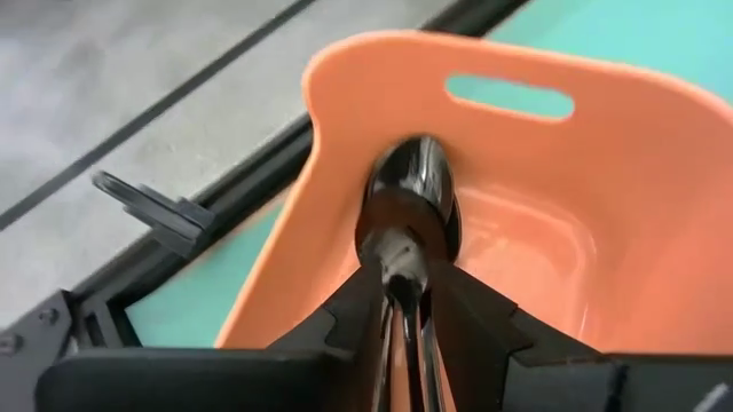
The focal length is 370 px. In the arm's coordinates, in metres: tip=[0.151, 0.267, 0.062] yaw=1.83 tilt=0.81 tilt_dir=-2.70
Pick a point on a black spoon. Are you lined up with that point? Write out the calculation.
Black spoon: at (408, 218)
Where the gripper would land if it went straight down: (421, 315)
Offset right in the picture: about -0.001 m
Offset up in the picture: about 0.032 m
Picture right, in the arm's axes = (cos(yaw), sin(yaw)) = (cos(1.83), sin(1.83)) = (-0.256, 0.967)
Picture up, in the arm's axes = (-sin(yaw), cos(yaw)) = (-0.967, -0.256)
Move = offset right * picture right + offset up * picture up = -0.001 * (-0.256, 0.967) + 0.032 * (-0.967, -0.256) = (-0.031, -0.009) m
New position = tip + move = (0.151, 0.267) + (-0.031, -0.009) = (0.120, 0.258) m
Length of the move = sqrt((-0.031)^2 + (-0.009)^2) = 0.032 m
Lined up (within 0.02 m)? 0.032 >= 0.02, so no
